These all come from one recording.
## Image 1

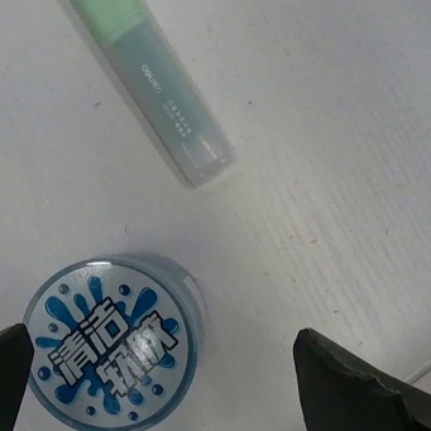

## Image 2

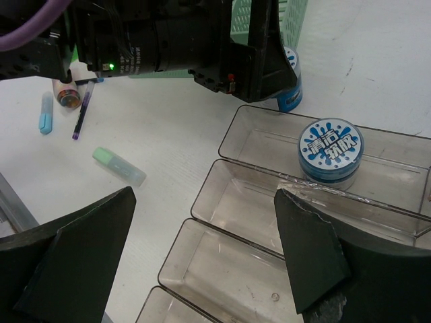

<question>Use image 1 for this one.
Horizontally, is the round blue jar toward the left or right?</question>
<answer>left</answer>
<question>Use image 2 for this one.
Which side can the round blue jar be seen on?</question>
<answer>right</answer>
